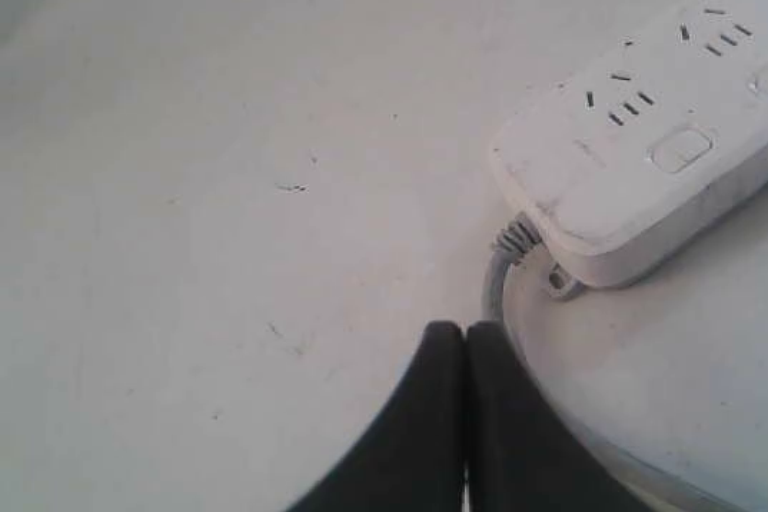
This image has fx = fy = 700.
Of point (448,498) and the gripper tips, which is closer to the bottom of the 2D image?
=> point (448,498)
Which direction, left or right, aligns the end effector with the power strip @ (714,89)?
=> right
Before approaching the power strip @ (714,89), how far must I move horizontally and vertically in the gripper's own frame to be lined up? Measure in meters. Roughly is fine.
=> right by 0.08; up by 0.02
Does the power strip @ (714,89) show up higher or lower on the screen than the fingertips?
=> higher
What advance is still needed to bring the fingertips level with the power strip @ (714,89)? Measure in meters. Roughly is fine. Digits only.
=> 0.12
